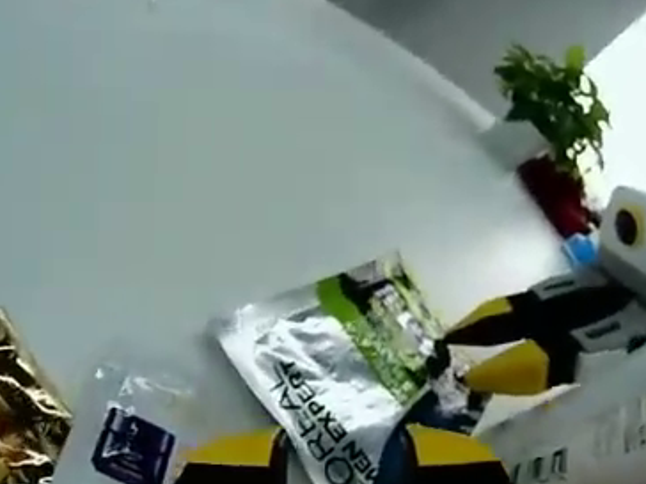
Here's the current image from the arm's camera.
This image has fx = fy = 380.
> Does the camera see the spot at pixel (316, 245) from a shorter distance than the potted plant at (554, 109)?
yep
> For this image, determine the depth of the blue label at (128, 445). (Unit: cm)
9.1
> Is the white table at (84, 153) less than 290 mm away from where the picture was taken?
yep
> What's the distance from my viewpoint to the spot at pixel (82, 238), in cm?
12.5
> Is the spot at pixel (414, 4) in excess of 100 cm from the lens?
yep
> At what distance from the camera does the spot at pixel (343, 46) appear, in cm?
58.1
